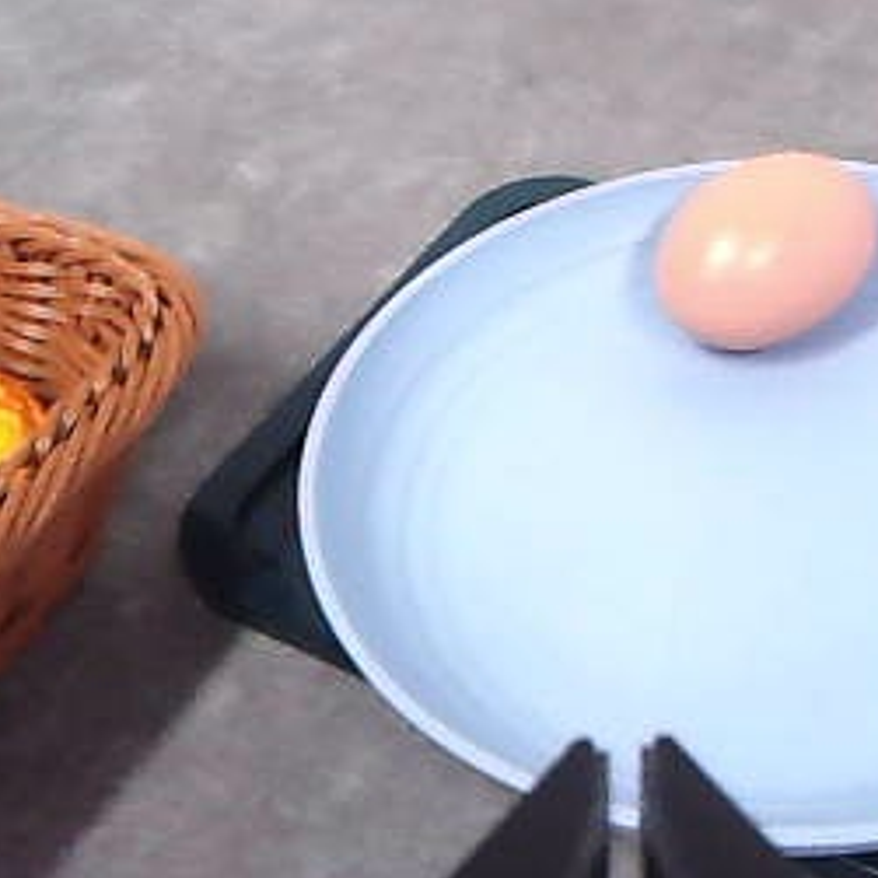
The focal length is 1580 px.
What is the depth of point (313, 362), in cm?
40.4
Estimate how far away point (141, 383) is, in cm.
31.3
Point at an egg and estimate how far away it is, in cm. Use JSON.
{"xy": [771, 243], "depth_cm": 36.0}
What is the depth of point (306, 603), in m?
0.34
